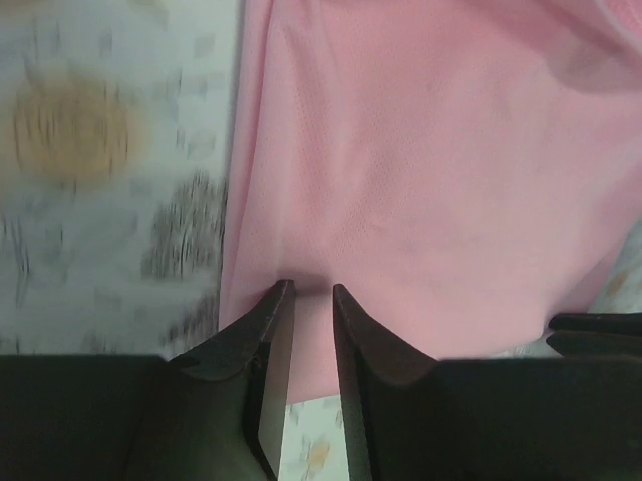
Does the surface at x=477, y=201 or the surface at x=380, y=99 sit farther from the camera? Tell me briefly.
Farther: the surface at x=477, y=201
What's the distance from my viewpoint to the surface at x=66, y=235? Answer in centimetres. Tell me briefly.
I'd estimate 11.3cm.
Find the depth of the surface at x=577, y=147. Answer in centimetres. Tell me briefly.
Somewhere near 20.4cm.
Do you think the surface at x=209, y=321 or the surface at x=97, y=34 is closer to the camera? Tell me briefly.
The surface at x=97, y=34, I think.
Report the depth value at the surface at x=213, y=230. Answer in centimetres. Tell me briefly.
Maybe 13.2cm.
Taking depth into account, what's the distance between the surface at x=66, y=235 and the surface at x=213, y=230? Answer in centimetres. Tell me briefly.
Roughly 4.3cm in a straight line.
